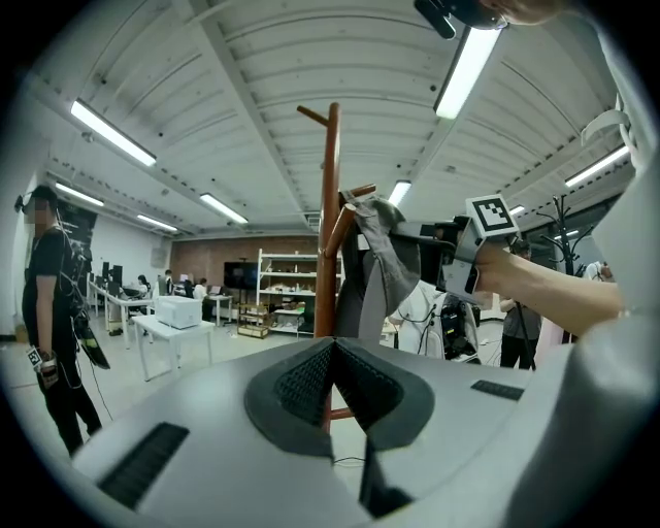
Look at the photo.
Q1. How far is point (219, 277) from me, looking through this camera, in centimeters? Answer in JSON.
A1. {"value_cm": 386}

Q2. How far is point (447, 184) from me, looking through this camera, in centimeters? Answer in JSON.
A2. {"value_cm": 207}

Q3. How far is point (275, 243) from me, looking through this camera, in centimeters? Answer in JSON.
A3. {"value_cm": 396}

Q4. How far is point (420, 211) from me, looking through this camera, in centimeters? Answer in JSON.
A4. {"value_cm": 314}

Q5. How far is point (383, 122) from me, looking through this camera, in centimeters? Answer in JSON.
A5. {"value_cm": 124}

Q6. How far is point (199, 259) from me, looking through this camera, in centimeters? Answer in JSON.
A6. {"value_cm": 395}

